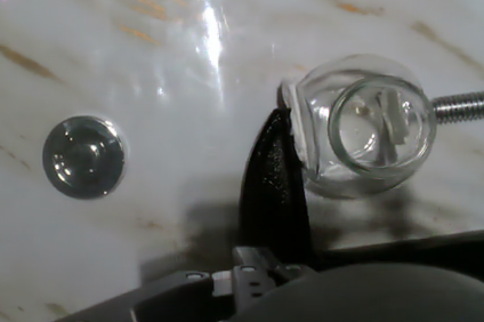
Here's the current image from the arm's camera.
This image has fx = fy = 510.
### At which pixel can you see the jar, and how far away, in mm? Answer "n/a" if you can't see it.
(370, 128), 329 millimeters

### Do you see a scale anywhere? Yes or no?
No.

